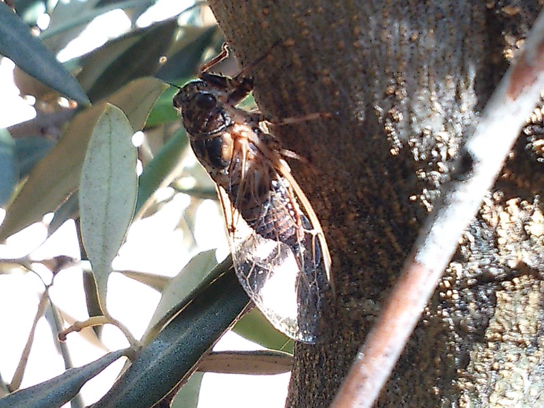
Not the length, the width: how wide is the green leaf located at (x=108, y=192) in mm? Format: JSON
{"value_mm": 10}
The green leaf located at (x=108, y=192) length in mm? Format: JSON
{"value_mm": 35}
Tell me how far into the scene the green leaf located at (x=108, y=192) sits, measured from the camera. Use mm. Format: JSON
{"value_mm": 162}
